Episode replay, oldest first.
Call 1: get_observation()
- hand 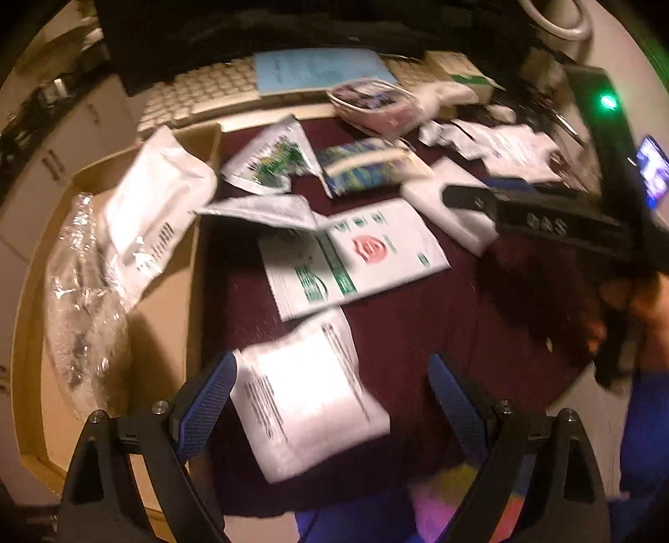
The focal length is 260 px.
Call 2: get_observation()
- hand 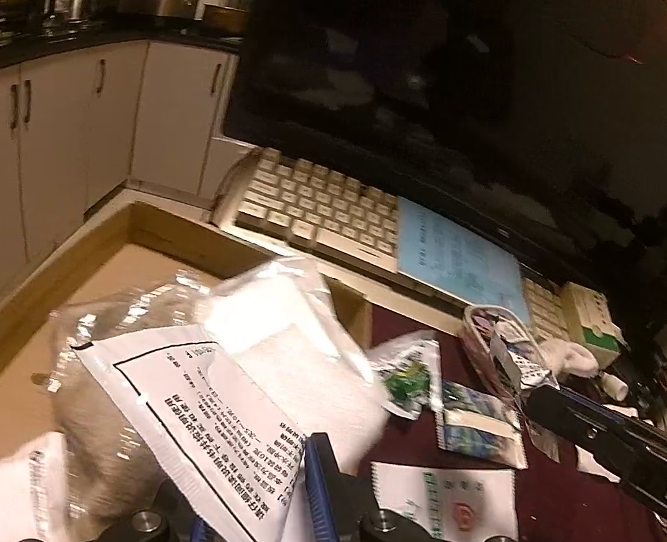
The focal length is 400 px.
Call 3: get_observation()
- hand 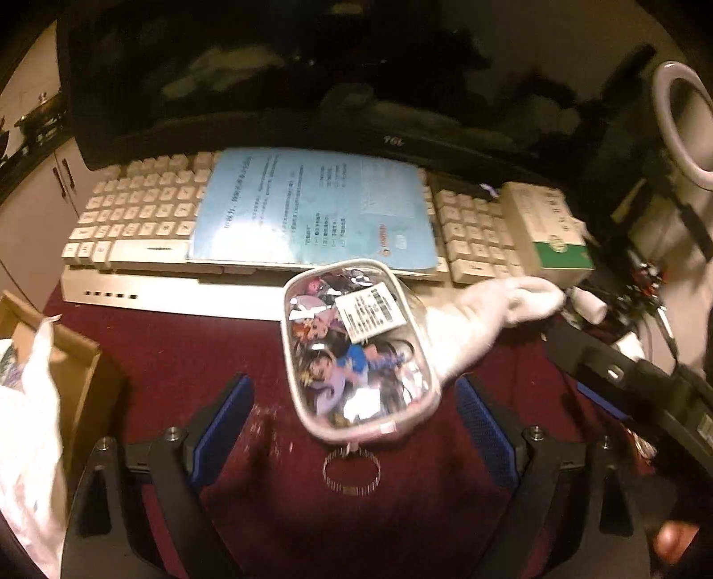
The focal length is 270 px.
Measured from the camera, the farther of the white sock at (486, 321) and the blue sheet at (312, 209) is the blue sheet.
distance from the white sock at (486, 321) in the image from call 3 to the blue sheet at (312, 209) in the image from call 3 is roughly 13.5 cm
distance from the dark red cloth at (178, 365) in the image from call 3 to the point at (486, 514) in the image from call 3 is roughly 20.4 cm
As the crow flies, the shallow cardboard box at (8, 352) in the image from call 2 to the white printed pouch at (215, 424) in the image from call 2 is 17.0 cm.
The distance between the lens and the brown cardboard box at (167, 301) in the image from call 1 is 13.6 cm.
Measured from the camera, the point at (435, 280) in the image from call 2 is 37.5 cm away.
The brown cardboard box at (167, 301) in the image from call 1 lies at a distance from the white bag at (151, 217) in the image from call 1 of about 5.7 cm.
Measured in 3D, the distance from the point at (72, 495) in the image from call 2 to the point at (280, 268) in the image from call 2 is 19.0 cm.
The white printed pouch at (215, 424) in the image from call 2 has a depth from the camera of 8.6 cm.
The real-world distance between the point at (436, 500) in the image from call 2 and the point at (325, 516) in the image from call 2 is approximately 18.0 cm.
